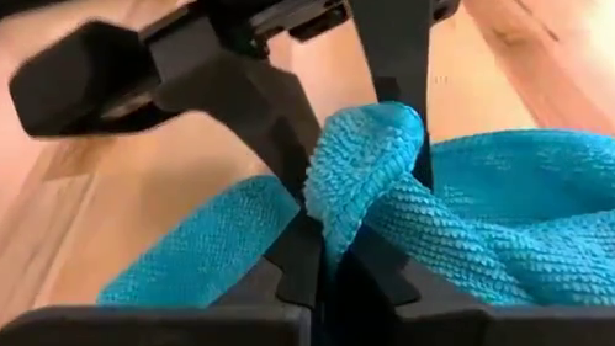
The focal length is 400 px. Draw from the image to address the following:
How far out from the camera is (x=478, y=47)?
0.555 feet

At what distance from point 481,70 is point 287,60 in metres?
0.089

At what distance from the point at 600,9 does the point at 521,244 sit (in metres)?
0.131

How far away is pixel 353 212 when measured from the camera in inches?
3.45

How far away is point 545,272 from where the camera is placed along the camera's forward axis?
0.304 feet

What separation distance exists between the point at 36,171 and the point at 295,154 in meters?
0.136

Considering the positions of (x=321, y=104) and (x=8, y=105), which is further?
(x=8, y=105)

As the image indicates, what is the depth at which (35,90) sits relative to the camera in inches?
4.59

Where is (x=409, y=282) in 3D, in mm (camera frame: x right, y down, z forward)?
(17, 18, 67)

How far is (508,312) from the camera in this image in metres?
0.037

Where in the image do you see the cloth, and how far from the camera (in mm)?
(367, 154), 96 mm

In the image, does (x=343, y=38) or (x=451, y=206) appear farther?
(x=343, y=38)

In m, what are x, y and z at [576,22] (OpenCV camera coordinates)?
(0.111, -0.062, 0.165)

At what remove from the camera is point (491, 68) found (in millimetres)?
159

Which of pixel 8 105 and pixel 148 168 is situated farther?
pixel 8 105

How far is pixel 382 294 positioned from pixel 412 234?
0.035 metres

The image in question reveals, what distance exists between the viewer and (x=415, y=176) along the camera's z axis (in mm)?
114

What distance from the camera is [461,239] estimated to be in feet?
0.308
